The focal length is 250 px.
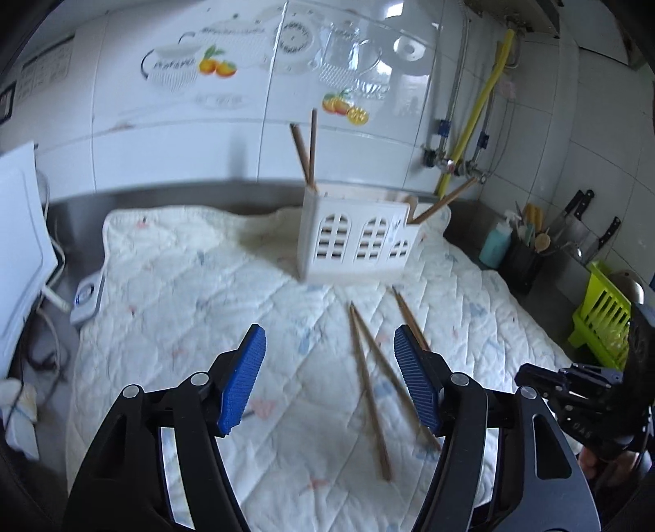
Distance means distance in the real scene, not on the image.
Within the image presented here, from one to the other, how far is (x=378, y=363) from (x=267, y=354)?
132mm

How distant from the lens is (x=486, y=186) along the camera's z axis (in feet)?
2.128

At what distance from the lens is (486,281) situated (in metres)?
0.483

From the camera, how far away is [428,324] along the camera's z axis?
0.356m

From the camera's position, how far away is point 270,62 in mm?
310

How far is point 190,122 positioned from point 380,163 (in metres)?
0.387

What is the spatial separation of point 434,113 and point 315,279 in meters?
0.461

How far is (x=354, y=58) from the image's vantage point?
349 mm

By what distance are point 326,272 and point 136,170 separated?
0.383 m

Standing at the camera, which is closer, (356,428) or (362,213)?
(356,428)

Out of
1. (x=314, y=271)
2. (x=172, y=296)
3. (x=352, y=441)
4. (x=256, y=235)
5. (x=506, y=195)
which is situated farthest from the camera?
(x=506, y=195)

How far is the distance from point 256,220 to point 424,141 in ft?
1.354

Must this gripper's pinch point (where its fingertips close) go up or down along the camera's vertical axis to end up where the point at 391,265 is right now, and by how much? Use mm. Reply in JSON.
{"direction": "up", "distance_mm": 34}

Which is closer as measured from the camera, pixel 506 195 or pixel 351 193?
pixel 351 193

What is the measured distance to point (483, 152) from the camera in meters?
0.577

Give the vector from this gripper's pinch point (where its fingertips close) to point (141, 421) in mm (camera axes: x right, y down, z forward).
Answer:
(-55, 12, -83)

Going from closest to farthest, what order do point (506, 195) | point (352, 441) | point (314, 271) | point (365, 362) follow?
1. point (352, 441)
2. point (365, 362)
3. point (314, 271)
4. point (506, 195)

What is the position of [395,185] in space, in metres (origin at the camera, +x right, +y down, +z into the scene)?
(0.153, -0.182, 0.552)

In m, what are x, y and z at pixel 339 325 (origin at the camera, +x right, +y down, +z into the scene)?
(0.014, 0.080, 0.326)

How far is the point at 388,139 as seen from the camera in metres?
0.475

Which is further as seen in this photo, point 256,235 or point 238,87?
point 256,235

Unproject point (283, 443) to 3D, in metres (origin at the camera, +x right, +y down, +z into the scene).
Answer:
(-0.042, 0.163, 0.184)

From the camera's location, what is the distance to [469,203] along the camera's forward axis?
2.106 ft

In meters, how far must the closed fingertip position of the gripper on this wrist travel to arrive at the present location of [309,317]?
0.202

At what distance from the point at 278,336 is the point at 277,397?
0.271ft

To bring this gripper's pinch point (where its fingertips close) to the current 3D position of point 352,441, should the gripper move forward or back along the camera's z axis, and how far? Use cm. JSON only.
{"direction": "forward", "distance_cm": 6.7}

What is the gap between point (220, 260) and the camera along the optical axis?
1.286 ft
